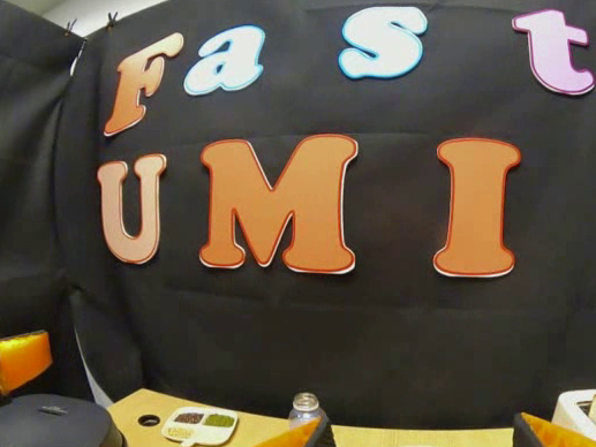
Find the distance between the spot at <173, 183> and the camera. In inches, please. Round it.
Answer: 35 inches
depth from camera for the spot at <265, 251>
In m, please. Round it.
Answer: 0.80 meters
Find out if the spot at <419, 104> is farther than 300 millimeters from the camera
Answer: yes
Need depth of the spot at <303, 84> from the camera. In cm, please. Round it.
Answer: 79 centimeters
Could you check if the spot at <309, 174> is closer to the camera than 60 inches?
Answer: yes
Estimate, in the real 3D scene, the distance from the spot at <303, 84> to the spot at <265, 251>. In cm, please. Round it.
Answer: 43 centimeters
